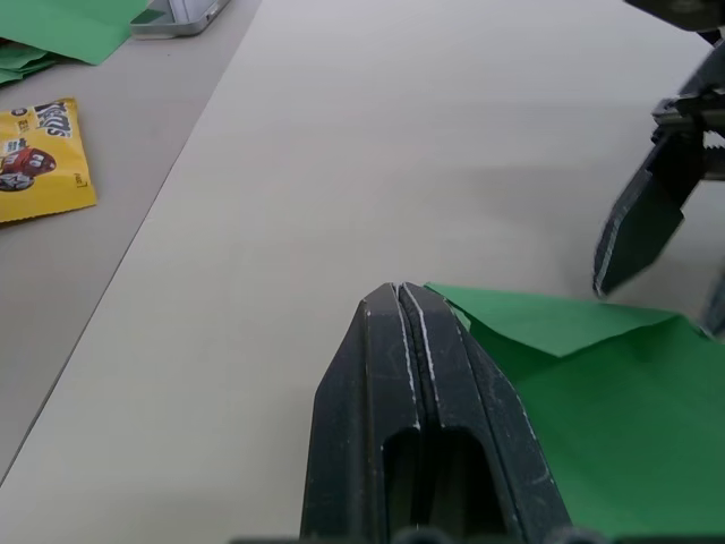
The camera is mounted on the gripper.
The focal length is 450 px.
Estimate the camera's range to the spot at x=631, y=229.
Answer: 169 millimetres.
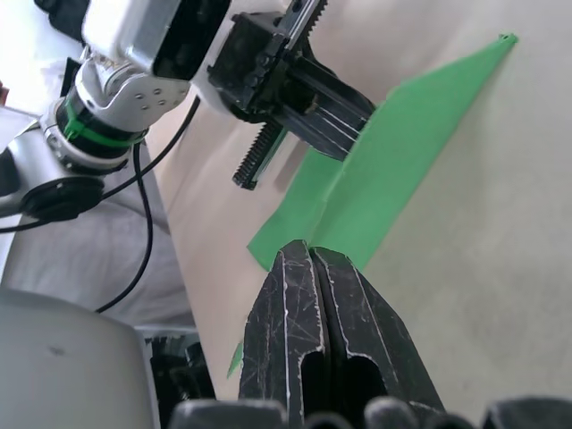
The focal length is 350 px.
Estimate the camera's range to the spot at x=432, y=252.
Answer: 146 millimetres.
